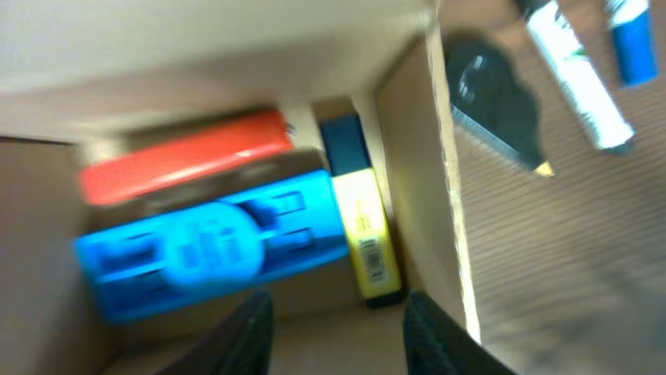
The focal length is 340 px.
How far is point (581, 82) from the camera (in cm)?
19.8
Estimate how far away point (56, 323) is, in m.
0.164
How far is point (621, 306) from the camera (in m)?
0.228
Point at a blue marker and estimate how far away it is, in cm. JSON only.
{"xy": [635, 66], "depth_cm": 20.3}
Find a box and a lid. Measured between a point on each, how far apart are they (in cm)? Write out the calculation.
Box: pixel (308, 52), depth ≈ 11.8 cm
Lid: pixel (343, 136), depth ≈ 19.1 cm
Difference across the image ≈ 2.4 cm
Depth difference = 19.1 - 11.8 = 7.3 cm
Total distance = √(difference across the image² + depth difference²) = √(2.4² + 7.3²) = 7.7 cm
